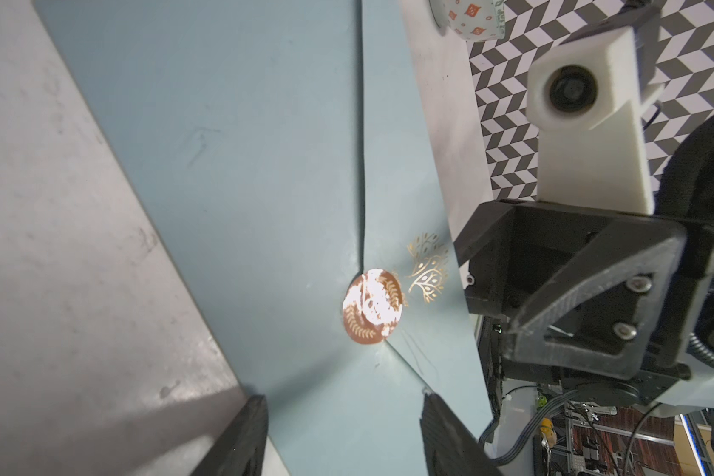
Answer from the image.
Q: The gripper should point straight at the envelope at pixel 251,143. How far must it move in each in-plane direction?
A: left: 25 mm; up: 73 mm
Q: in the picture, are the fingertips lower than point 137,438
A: no
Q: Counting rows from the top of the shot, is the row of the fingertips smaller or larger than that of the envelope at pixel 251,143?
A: larger
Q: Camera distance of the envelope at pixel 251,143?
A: ~88 mm
